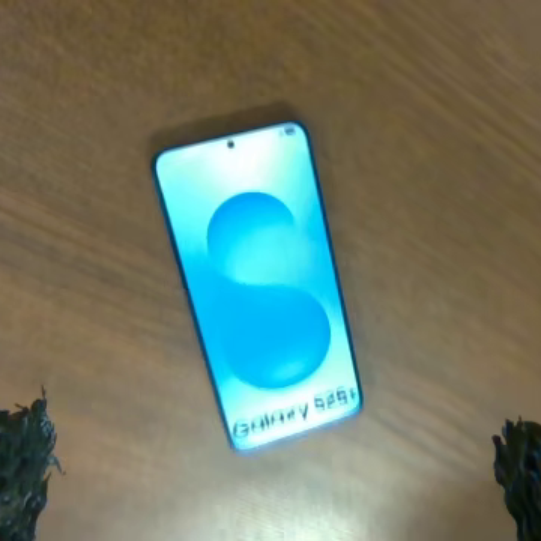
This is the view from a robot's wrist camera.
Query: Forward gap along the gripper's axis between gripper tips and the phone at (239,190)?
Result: Measured along the approach axis, the fingertips are short of the phone at (239,190) by 15.6 cm.
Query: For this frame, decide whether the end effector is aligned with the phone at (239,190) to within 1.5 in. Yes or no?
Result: yes
